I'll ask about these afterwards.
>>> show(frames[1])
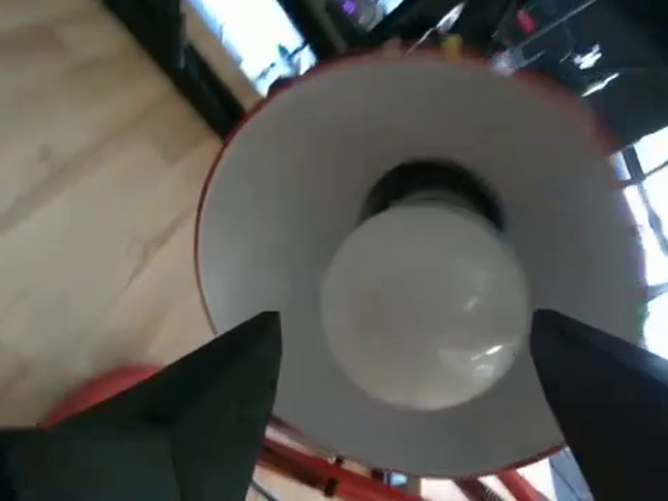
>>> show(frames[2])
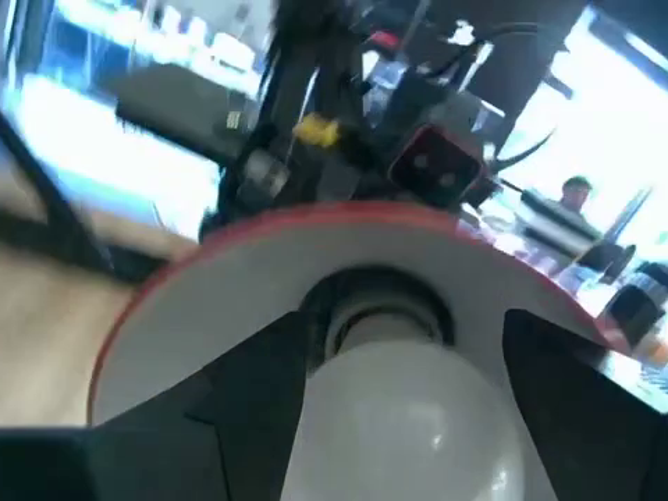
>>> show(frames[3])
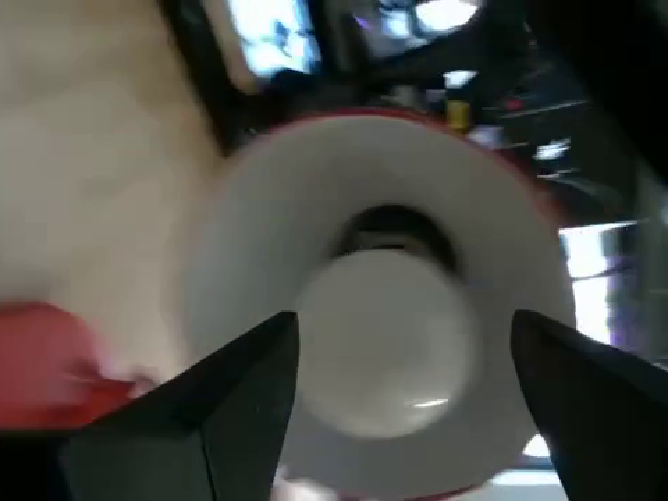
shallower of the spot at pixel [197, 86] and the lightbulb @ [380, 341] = The lightbulb @ [380, 341].
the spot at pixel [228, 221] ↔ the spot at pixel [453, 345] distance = 86 millimetres.
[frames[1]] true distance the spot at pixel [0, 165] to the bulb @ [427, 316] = 373 millimetres.
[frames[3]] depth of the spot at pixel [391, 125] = 132 millimetres.
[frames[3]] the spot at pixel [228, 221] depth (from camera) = 154 millimetres.
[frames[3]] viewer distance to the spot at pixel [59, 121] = 390 millimetres.
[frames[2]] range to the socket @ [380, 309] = 154 millimetres.
